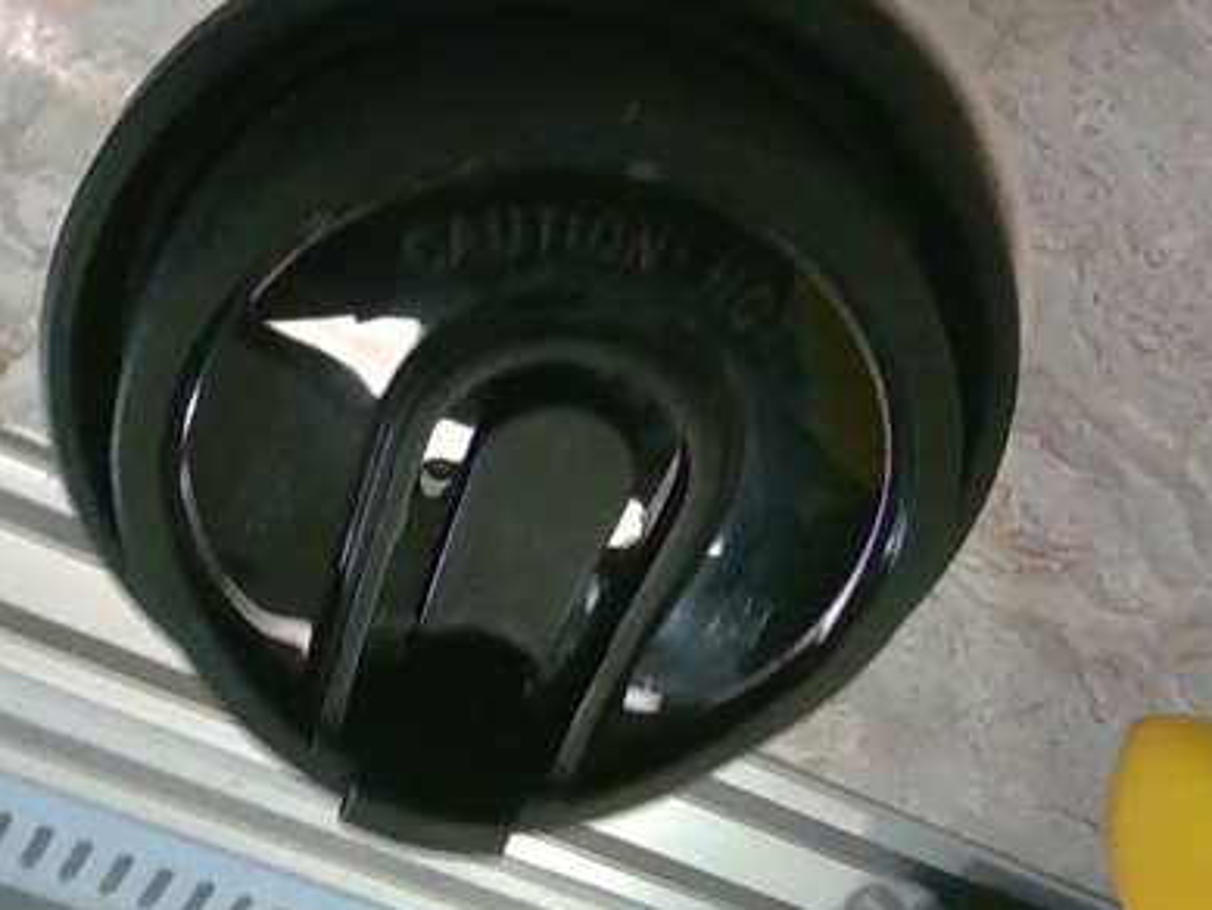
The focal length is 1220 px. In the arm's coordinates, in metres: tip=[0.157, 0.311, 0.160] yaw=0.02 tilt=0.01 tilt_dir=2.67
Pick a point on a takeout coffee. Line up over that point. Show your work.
Takeout coffee: pixel (528, 359)
Going straight down, the gripper lands at: (512, 570)
Offset right in the image ≈ 0.001 m
Offset up in the image ≈ 0.024 m
Image right, in the arm's axes = (cos(yaw), sin(yaw)) = (cos(0.02), sin(0.02)) = (1.000, 0.020)
Image up, in the arm's axes = (-sin(yaw), cos(yaw)) = (-0.020, 1.000)
Move = offset right * image right + offset up * image up = 0.001 * (1.000, 0.020) + 0.024 * (-0.020, 1.000) = (0.001, 0.024) m
Target = tip + move = (0.157, 0.311) + (0.001, 0.024) = (0.158, 0.335) m
Length of the move = sqrt(0.001^2 + 0.024^2) = 0.024 m
Lined up before moving (within 0.02 m)? 0.024 >= 0.02, so no
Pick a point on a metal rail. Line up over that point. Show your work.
Metal rail: pixel (123, 699)
Going straight down, the gripper lands at: (512, 570)
Offset right in the image ≈ -0.095 m
Offset up in the image ≈ -0.126 m
Image right, in the arm's axes = (cos(yaw), sin(yaw)) = (cos(0.02), sin(0.02)) = (1.000, 0.020)
Image up, in the arm's axes = (-sin(yaw), cos(yaw)) = (-0.020, 1.000)
Move = offset right * image right + offset up * image up = -0.095 * (1.000, 0.020) + (-0.126) * (-0.020, 1.000) = (-0.092, -0.128) m
Target = tip + move = (0.157, 0.311) + (-0.092, -0.128) = (0.065, 0.183) m
Length of the move = sqrt((-0.092)^2 + (-0.128)^2) = 0.158 m
Lined up before moving (within 0.02 m)? 0.158 >= 0.02, so no
